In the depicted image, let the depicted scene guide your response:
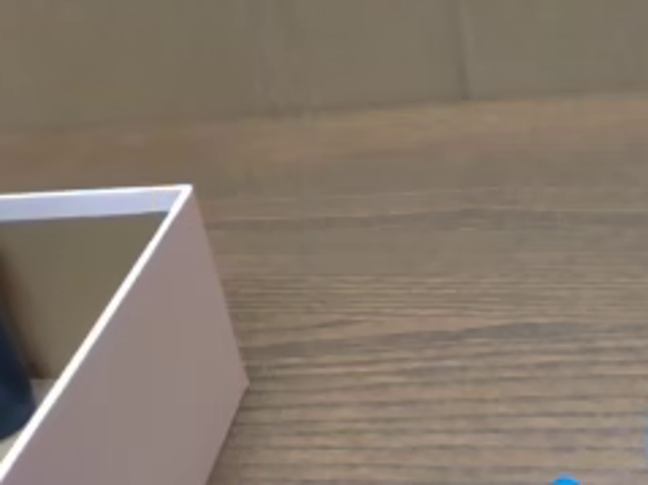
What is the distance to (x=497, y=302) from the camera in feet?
1.392

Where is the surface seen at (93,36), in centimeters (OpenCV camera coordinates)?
(-17.9, -16.1, 67.1)

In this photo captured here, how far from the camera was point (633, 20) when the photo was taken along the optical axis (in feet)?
1.858

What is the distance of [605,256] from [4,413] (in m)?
0.294

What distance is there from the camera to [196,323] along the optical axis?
0.352m

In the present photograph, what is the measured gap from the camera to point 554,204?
0.488m

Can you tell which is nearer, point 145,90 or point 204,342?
point 204,342

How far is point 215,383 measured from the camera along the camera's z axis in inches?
14.52

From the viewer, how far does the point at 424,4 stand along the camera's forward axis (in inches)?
23.41

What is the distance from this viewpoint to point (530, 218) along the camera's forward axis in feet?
1.582

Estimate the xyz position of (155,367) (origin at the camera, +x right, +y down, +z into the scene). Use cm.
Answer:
(-5.9, 4.3, 31.6)

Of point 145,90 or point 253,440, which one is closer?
point 253,440

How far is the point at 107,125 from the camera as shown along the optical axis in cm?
70.9

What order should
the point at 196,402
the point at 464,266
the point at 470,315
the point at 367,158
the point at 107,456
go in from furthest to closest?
the point at 367,158 → the point at 464,266 → the point at 470,315 → the point at 196,402 → the point at 107,456

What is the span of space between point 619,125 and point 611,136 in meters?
0.014

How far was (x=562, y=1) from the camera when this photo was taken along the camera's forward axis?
0.571 m

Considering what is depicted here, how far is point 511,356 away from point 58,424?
207 millimetres

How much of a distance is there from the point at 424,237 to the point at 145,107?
0.308m

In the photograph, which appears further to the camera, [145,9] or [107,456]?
[145,9]

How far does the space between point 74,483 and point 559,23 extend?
44.7 centimetres

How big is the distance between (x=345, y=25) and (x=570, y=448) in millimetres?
368

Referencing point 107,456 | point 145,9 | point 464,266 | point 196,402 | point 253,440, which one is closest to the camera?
point 107,456

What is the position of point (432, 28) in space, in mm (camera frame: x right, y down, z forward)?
(76, -150, 603)
